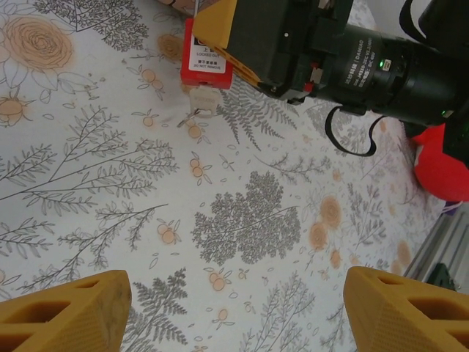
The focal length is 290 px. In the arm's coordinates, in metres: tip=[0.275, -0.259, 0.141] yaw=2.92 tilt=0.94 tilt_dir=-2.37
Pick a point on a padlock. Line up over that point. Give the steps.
Padlock: at (205, 59)
Going straight down, the gripper lands at: (121, 275)
Gap right in the picture ~ 0.029 m
Gap up in the picture ~ 0.152 m
Picture right, in the arm's axes = (cos(yaw), sin(yaw)) = (cos(2.92), sin(2.92)) = (-0.976, 0.220)
Picture up, in the arm's axes = (-sin(yaw), cos(yaw)) = (-0.220, -0.976)
Move = gap right * picture right + gap up * picture up = 0.029 * (-0.976, 0.220) + 0.152 * (-0.220, -0.976) = (-0.062, -0.142) m
Goal = tip + move = (0.275, -0.259) + (-0.062, -0.142) = (0.213, -0.401) m
Length of the move = sqrt((-0.062)**2 + (-0.142)**2) = 0.155 m
Lined up before moving (within 0.02 m)? 0.155 >= 0.02, so no
